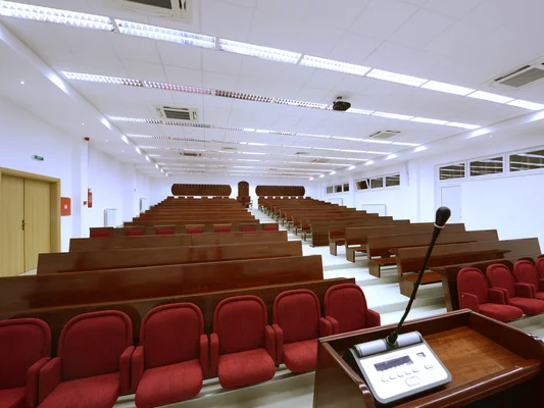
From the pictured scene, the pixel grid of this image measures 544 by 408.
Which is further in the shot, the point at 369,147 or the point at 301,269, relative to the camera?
the point at 369,147

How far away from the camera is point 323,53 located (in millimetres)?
3247

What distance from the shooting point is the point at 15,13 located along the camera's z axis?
106 inches

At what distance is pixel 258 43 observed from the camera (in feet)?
10.0

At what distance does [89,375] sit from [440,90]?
570 cm

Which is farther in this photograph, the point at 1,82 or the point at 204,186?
the point at 204,186

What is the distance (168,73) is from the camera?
12.6 feet

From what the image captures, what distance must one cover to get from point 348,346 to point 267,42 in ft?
10.7

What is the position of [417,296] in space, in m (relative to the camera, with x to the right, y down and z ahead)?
(1.88, 1.18, 3.13)

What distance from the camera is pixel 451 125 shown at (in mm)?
6061

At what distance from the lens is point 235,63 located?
3.54 m

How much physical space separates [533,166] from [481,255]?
4.28 m

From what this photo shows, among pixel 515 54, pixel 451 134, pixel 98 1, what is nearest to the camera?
pixel 98 1

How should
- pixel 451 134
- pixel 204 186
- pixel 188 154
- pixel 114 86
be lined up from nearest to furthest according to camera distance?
pixel 114 86 < pixel 451 134 < pixel 188 154 < pixel 204 186

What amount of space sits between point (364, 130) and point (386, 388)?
21.8 ft

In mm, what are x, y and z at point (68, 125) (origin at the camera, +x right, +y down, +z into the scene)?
(-4344, -1679, 5625)

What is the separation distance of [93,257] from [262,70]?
10.8 ft

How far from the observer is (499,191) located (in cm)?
654

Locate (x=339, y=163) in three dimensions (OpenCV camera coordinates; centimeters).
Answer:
(319, -189, 1164)

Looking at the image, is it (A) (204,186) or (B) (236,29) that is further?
(A) (204,186)

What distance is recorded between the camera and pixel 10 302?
2.12 meters

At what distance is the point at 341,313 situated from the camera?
2.12 meters

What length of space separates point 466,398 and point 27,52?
4.93 m
